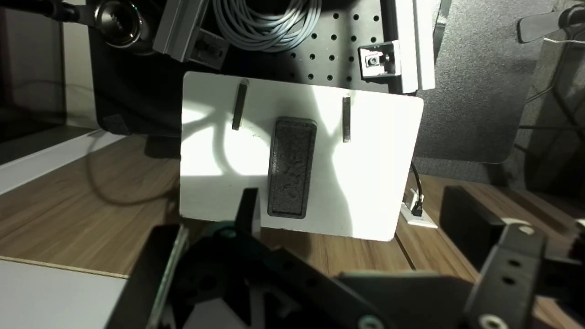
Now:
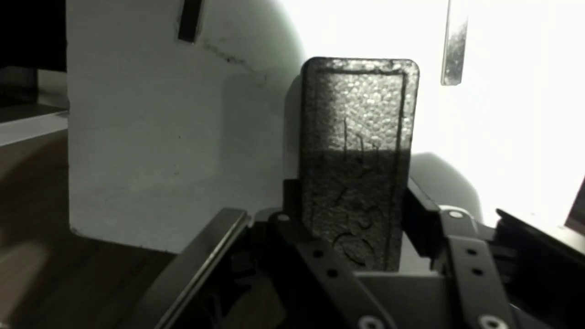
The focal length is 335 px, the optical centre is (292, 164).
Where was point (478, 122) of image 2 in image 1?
[364, 160]
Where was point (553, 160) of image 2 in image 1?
[396, 174]
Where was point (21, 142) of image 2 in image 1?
[76, 163]
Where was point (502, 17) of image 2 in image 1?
[368, 119]
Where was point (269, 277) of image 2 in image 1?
on the gripper
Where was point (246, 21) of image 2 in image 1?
[263, 122]
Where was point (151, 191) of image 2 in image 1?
[221, 197]
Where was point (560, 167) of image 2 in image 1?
[399, 177]
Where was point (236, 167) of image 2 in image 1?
[261, 184]
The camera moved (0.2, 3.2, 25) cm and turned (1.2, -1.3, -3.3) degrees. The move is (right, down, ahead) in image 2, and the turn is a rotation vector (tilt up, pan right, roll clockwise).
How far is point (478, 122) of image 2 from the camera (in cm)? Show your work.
In image 1: (364, 160)
Lens distortion: small
With the camera's turn undone = (364, 160) rotated by (-1.2, 1.3, 3.3) degrees = (372, 171)
Disparity in x = 372 - 478 = -106 px
Pixels from centre = 372 - 292 = 80 px
Depth = (focal length × move right - pixels from centre × move ahead) / disparity = (335 × 0.2 - 80 × 25) / (-106) = (67 - 2000) / (-106) = -1933 / (-106) = 18.2 cm
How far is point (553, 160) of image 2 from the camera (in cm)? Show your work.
In image 1: (396, 174)
Lens distortion: small
With the camera's turn undone = (396, 174) rotated by (-1.2, 1.3, 3.3) degrees = (404, 187)
Disparity in x = 404 - 553 = -149 px
Pixels from centre = 404 - 292 = 112 px
Depth = (focal length × move right - pixels from centre × move ahead) / disparity = (335 × 0.2 - 112 × 25) / (-149) = (67 - 2800) / (-149) = -2733 / (-149) = 18.3 cm
